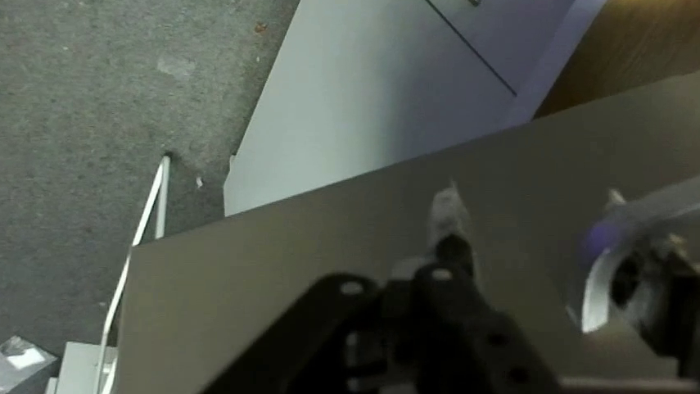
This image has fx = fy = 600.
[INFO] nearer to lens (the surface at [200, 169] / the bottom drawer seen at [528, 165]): bottom drawer seen at [528, 165]
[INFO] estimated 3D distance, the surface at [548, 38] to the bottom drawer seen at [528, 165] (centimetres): 22.6
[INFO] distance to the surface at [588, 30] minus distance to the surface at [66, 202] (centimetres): -107.7
